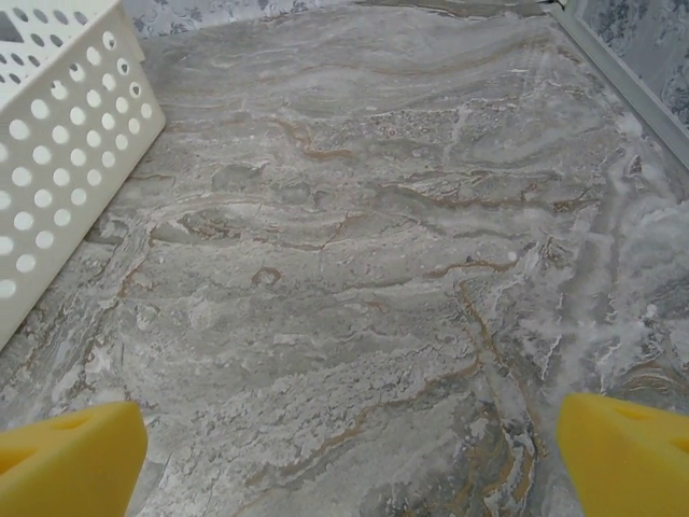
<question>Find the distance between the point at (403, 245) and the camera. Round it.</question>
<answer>0.22m.</answer>
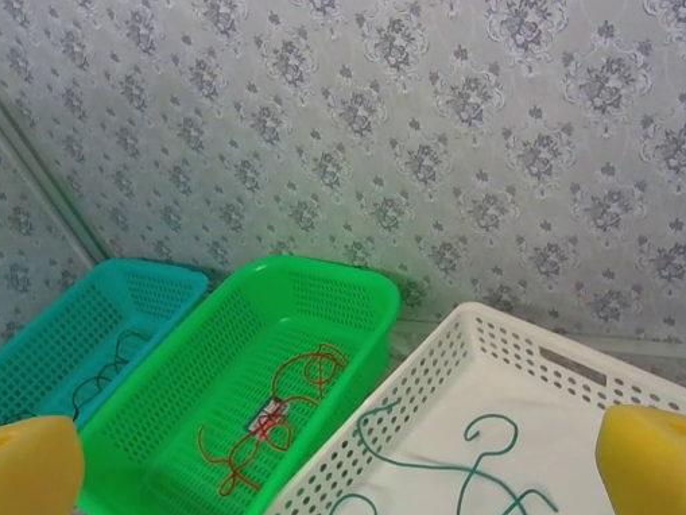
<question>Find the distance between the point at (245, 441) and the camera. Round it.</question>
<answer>0.62m.</answer>
